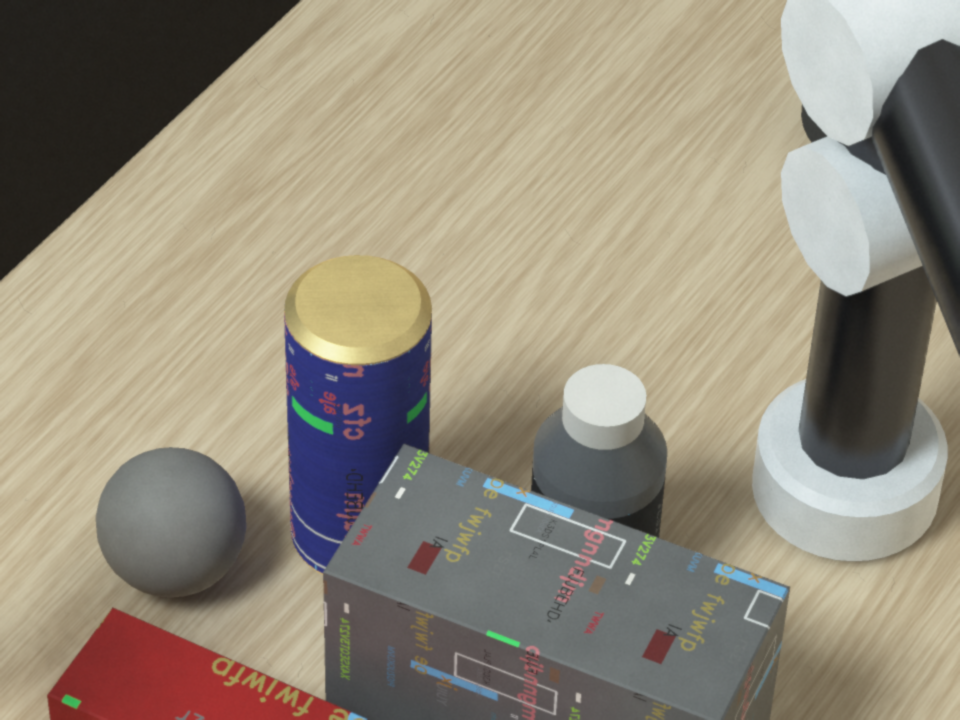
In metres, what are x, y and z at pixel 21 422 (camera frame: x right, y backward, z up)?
(-0.183, -1.300, -0.025)

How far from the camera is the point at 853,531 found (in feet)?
4.08

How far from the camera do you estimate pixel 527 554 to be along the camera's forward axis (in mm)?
1142

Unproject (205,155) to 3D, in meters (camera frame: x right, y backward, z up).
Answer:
(-0.118, -1.403, 0.088)

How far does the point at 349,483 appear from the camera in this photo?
120.1cm

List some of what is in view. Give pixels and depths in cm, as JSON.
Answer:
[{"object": "ball", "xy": [170, 522], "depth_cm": 120.3}]

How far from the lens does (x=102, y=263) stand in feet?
4.46

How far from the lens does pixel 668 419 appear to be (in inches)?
51.56

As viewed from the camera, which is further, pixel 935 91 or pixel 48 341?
pixel 48 341

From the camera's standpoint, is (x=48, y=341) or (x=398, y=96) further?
(x=398, y=96)

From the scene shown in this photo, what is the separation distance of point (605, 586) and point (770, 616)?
0.06 m

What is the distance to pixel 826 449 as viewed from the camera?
4.067ft

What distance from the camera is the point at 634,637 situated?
111.8 cm

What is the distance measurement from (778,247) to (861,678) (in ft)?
0.74

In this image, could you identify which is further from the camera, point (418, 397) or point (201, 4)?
point (201, 4)

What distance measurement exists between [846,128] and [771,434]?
0.604 ft

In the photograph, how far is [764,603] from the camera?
113.0cm

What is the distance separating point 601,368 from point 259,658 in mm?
171
